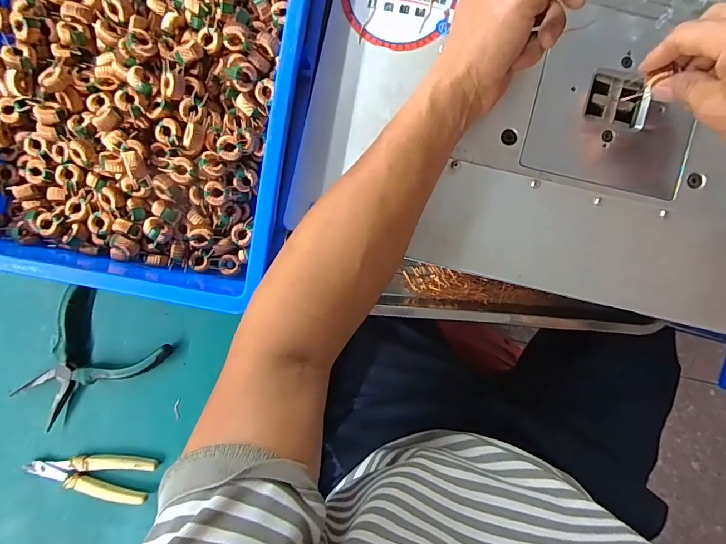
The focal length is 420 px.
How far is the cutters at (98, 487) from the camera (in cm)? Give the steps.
Edges: (24, 468), (159, 464)
Actual size across the line of sight ≈ 13.1 cm
Size in the image = sqrt((159 - 24)^2 + (468 - 464)^2) = 135 px
Distance from the camera = focal length * actual size / size in the image = 420 * 13.1 / 135 = 40.8 cm
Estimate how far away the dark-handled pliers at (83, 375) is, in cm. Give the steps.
Edges: (81, 289), (10, 396)
Actual size across the line of sight ≈ 12.2 cm
Size in the image = sqrt((81 - 10)^2 + (396 - 289)^2) = 128 px
Distance from the camera = focal length * actual size / size in the image = 420 * 12.2 / 128 = 40.0 cm
